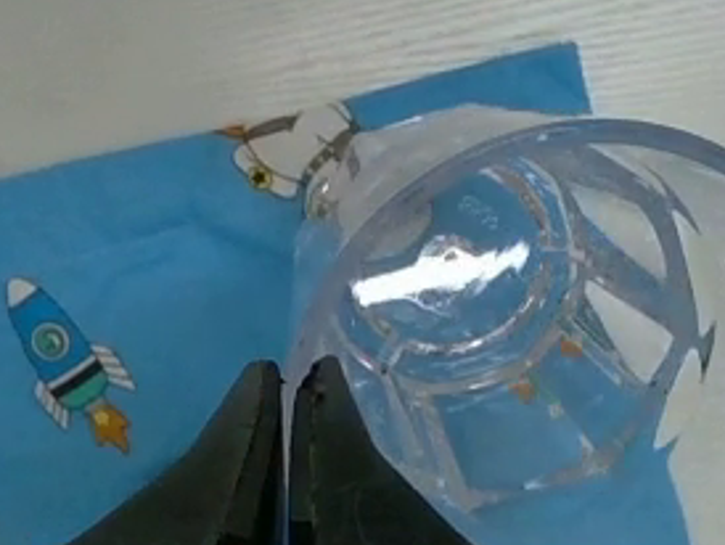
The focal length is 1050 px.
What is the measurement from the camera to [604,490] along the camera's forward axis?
302 millimetres

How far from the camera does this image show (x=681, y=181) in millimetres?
298

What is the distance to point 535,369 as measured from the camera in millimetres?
294

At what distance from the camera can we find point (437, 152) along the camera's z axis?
290 millimetres

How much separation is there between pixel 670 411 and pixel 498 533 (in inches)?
2.37

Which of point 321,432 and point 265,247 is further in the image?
point 265,247

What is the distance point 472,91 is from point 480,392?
3.33 inches

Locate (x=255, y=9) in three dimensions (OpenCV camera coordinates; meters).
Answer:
(-0.031, -0.075, 0.295)

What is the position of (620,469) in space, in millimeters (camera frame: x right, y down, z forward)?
(73, 56, 302)

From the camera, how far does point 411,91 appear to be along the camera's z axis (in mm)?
295

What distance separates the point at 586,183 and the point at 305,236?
0.08 meters

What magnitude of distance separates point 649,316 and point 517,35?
0.09 meters

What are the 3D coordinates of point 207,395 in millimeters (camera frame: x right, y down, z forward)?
(-44, 35, 299)

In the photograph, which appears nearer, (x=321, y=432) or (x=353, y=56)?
(x=321, y=432)

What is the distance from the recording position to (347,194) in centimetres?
29.3

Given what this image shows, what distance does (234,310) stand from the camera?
298mm

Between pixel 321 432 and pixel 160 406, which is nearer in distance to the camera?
pixel 321 432

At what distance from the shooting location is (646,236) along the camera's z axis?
0.29 meters

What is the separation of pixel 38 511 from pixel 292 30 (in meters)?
0.16

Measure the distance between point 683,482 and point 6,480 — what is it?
19.5cm

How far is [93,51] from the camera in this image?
0.969 feet
